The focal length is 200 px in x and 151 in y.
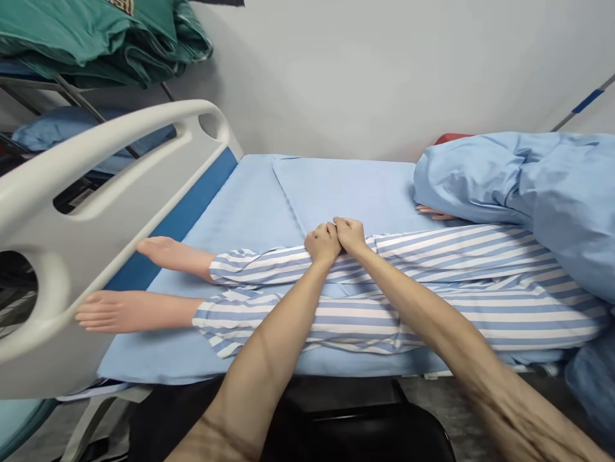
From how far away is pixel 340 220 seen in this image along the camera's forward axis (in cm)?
40.6

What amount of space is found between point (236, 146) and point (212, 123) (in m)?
0.17

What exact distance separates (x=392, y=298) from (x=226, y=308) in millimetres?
288

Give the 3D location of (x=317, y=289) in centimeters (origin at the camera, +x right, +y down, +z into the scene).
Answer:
(2.0, 12.6, 32.7)

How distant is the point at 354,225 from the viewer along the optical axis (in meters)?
0.39

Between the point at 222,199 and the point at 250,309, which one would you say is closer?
the point at 250,309

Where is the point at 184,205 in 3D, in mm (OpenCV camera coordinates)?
(-305, -86, 583)

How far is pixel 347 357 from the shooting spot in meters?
0.35

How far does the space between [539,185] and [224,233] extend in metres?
0.72

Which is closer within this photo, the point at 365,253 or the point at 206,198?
the point at 365,253

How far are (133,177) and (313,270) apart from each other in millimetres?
420

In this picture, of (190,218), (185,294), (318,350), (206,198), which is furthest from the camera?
(206,198)

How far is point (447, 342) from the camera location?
21.7cm

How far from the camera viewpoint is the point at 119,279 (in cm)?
43.6

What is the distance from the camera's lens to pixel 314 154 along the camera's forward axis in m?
1.21

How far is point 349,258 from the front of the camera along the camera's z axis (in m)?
0.43

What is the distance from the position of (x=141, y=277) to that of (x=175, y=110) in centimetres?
50.2

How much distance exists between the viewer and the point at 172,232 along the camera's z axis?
548 millimetres

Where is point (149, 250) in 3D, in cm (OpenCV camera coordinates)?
(-24.7, 4.1, 37.7)

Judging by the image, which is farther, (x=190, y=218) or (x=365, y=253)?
(x=190, y=218)

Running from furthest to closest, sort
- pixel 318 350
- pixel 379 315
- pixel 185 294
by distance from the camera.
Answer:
pixel 185 294 → pixel 318 350 → pixel 379 315

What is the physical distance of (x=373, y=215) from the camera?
604mm

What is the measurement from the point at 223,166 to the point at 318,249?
0.58 m
